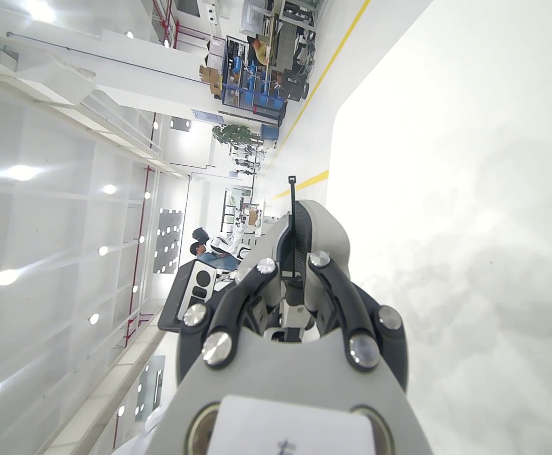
the spot at pixel (113, 184) or the spot at pixel (227, 86) nearer to camera
Tell me briefly.
The spot at pixel (227, 86) is closer.
Depth check: is the spot at pixel (507, 292) in front of the spot at pixel (100, 160) from the camera's point of view?
yes
What's the z-distance of the spot at pixel (80, 344) from the camera? Tell me briefly.
It's 4.22 m away.
Say the depth of the spot at pixel (380, 173). Tell me briefly.
Depth: 0.34 m.
Find the real distance, not the image one, between the spot at pixel (80, 344) and the spot at pixel (100, 160). Tell me briefly.
4.21 m
distance the spot at pixel (380, 173) and the spot at pixel (116, 42)
Tell me briefly.
Around 6.14 m.
